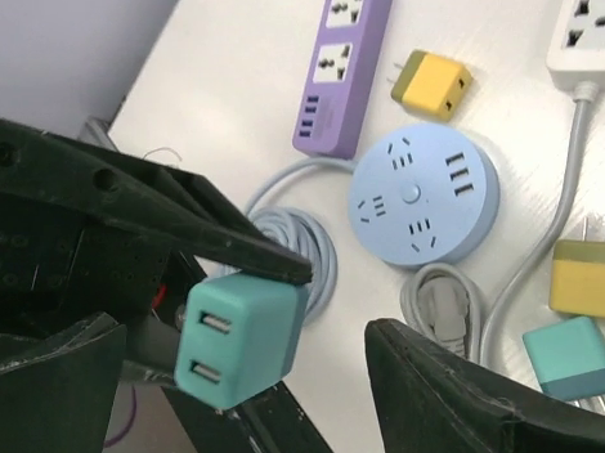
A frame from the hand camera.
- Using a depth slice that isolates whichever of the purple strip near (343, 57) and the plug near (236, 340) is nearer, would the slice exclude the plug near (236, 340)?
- No
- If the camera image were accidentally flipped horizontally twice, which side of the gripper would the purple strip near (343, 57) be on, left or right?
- Right
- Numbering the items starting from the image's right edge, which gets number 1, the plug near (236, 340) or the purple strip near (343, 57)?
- The purple strip
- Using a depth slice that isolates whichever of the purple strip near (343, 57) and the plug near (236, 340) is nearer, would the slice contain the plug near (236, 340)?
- Yes
